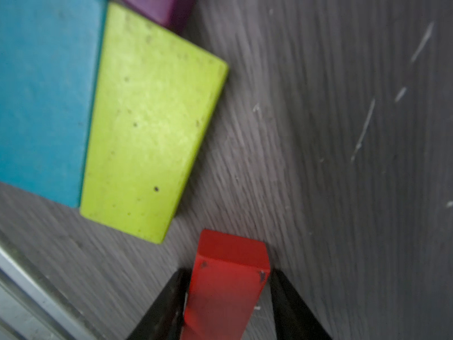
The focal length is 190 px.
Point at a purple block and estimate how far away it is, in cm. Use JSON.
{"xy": [168, 13], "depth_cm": 4.6}
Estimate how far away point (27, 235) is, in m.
0.087
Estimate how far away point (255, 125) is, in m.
0.066
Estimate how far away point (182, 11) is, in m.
0.051
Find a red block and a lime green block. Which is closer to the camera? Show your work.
Red block: pixel (230, 272), depth ≈ 7.5 cm
Lime green block: pixel (160, 79), depth ≈ 5.0 cm
Comparison: 5.0 < 7.5
Answer: lime green block
